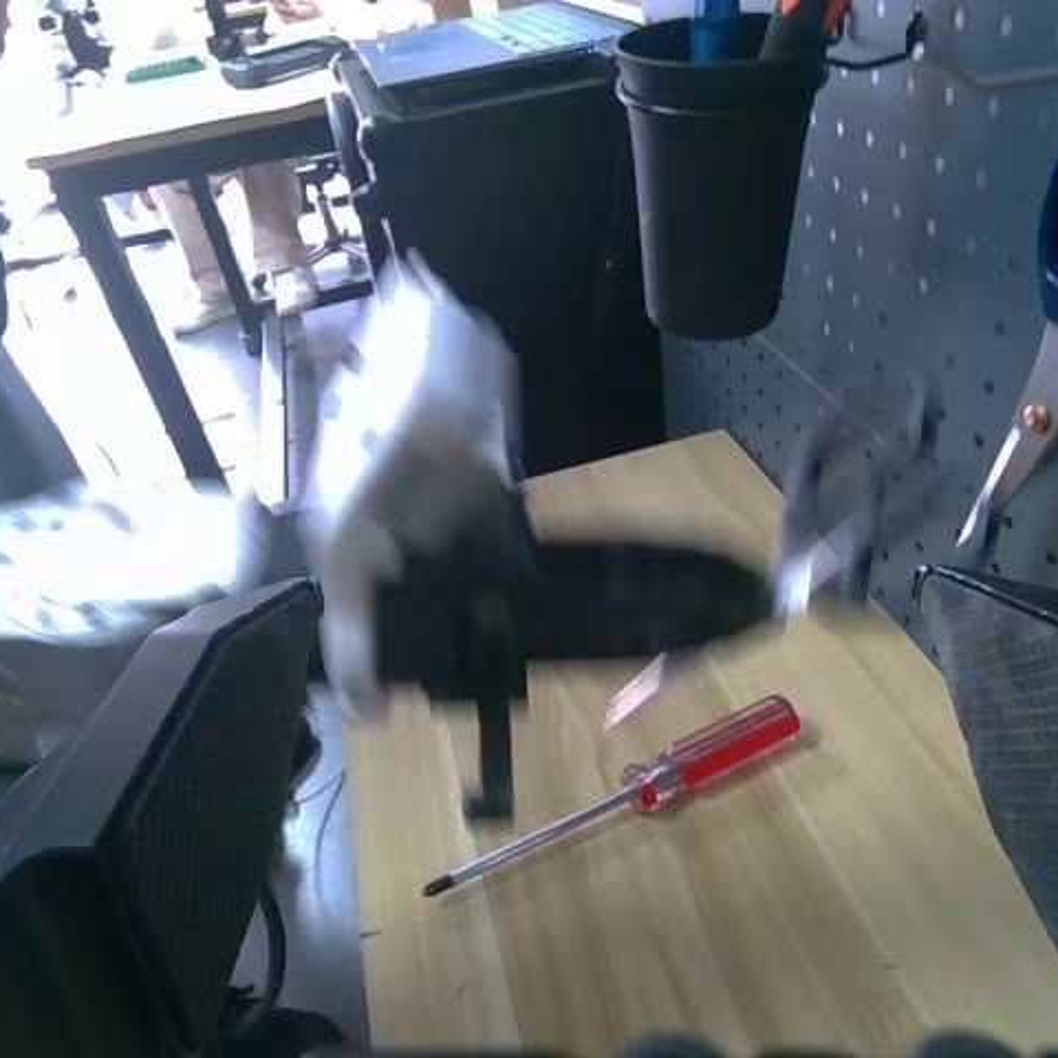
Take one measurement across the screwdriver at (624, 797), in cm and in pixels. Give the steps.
Actual size ≈ 18.2 cm
Opposite edges: (430, 897), (794, 711)
Size in pixels = √((794 − 430)² + (897 − 711)²) = 409 px
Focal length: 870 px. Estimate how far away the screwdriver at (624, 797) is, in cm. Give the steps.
Depth = focal length × actual size ÷ size in pixels = 870 × 18.2 ÷ 409 = 38.7 cm
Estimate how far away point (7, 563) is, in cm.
21.8
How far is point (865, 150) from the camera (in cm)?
38.4
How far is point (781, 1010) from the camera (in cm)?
31.8
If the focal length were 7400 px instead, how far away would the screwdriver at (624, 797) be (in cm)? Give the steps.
Depth = focal length × actual size ÷ size in pixels = 7400 × 18.2 ÷ 409 = 329.3 cm
